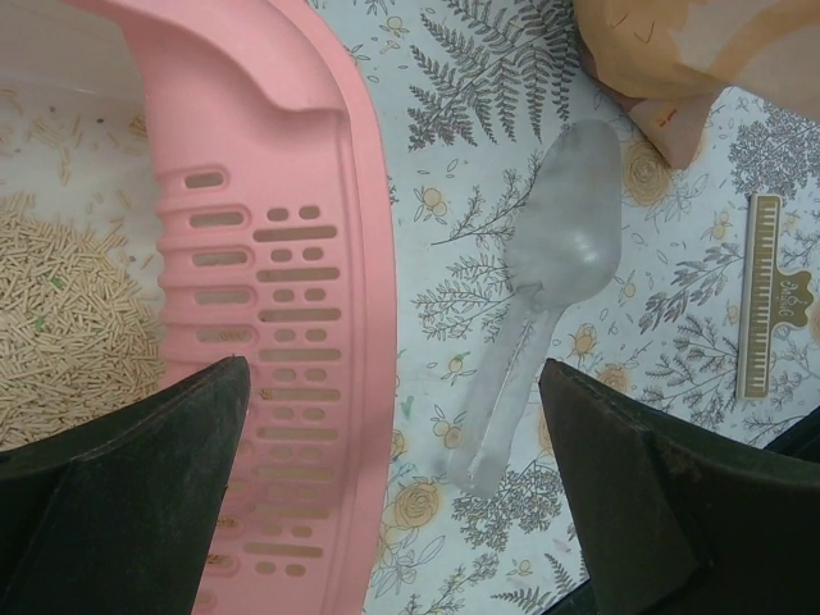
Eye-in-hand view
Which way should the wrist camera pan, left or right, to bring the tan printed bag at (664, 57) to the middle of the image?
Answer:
right
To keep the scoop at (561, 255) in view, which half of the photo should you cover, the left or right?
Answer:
left
